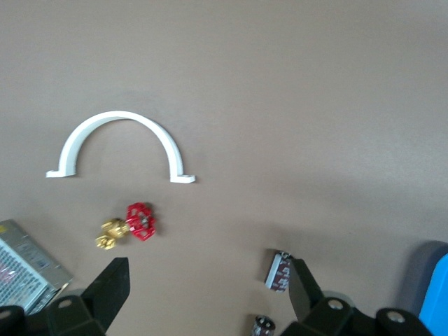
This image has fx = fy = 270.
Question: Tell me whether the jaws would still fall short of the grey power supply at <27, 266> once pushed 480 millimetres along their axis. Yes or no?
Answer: No.

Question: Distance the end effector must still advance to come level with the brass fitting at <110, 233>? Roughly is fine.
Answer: 195 millimetres.

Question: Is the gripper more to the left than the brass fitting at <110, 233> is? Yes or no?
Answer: No.

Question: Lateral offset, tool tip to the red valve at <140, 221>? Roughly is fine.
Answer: 101 millimetres to the left.

